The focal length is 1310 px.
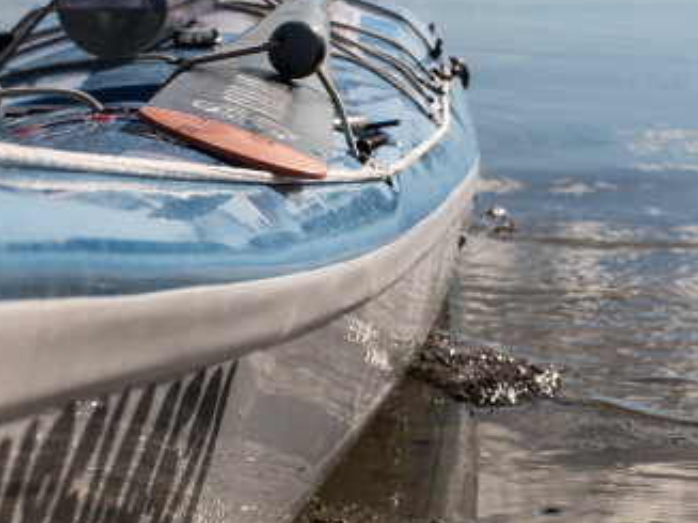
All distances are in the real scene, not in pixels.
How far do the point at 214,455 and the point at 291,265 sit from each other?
40 cm

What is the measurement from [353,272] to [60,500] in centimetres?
120

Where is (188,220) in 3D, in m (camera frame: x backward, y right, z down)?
(-2.33, -0.27, -0.07)

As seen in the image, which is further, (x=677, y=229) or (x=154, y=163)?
(x=677, y=229)

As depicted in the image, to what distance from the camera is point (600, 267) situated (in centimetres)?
630

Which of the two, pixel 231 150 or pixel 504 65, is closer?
pixel 231 150

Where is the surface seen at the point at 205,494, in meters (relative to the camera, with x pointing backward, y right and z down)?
(-2.66, -0.28, 0.46)

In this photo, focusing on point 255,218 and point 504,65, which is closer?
point 255,218

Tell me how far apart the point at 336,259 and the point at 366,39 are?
3.09 metres

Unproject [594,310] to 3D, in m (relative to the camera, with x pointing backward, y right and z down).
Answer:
(-5.75, 1.09, 0.22)

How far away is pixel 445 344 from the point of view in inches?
211

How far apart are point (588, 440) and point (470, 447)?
408 millimetres

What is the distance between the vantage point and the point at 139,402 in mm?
2168

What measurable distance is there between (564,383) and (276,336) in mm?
2560

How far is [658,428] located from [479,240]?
2336 mm

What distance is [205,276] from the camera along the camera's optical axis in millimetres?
2234

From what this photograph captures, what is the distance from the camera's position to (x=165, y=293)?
2073 millimetres

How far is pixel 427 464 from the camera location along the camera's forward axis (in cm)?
435

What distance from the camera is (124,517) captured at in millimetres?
2325

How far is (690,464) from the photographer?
4291 mm

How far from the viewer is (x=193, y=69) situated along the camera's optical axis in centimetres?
376

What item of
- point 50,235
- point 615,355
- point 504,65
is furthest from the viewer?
point 504,65

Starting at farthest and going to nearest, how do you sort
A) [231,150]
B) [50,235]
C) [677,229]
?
[677,229]
[231,150]
[50,235]
